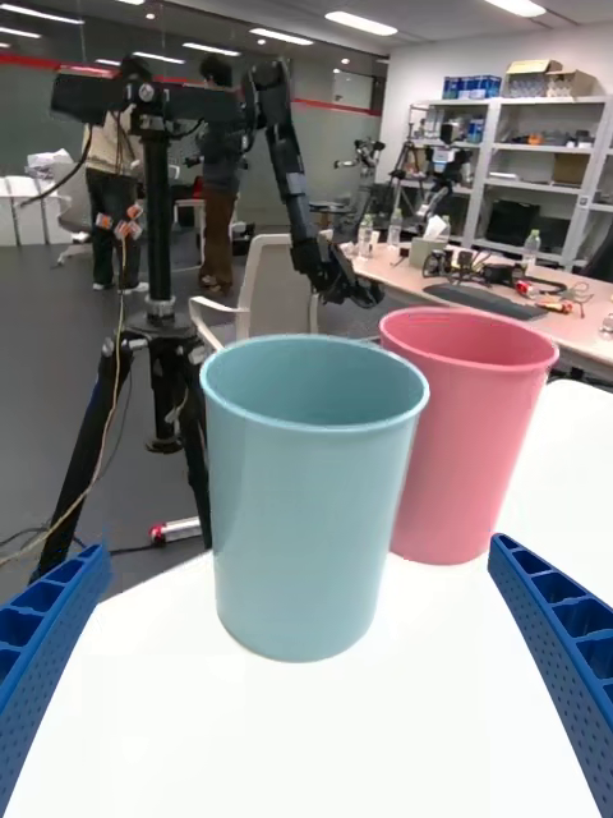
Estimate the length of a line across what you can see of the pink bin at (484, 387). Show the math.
True size: about 25.6 cm
Opposite edges: (467, 311), (480, 552)
Size in the image = sqrt((480 - 467)^2 + (552 - 311)^2) = 241 px
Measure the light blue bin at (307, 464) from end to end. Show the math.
True size: about 26.4 cm
Opposite edges: (311, 336), (333, 653)
Size in the image = sqrt((333 - 311)^2 + (653 - 336)^2) = 318 px
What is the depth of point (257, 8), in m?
5.982
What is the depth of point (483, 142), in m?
6.726
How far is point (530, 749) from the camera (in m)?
0.345
